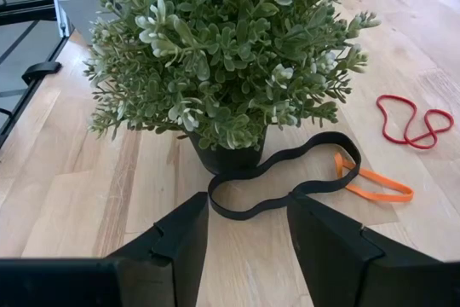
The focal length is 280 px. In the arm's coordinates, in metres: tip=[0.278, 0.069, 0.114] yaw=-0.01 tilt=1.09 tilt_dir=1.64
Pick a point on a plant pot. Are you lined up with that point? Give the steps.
Plant pot: pixel (223, 160)
Going straight down, the gripper lands at: (260, 290)
Offset right in the image ≈ -0.023 m
Offset up in the image ≈ 0.105 m
Image right, in the arm's axes = (cos(yaw), sin(yaw)) = (cos(-0.01), sin(-0.01)) = (1.000, -0.010)
Image up, in the arm's axes = (-sin(yaw), cos(yaw)) = (0.010, 1.000)
Move = offset right × image right + offset up × image up = -0.023 × (1.000, -0.010) + 0.105 × (0.010, 1.000) = (-0.022, 0.105) m
Goal = tip + move = (0.278, 0.069) + (-0.022, 0.105) = (0.256, 0.174) m
Length of the move = √((-0.022)² + 0.105²) = 0.107 m
Lined up (within 0.02 m)? 0.107 ≥ 0.02, so no
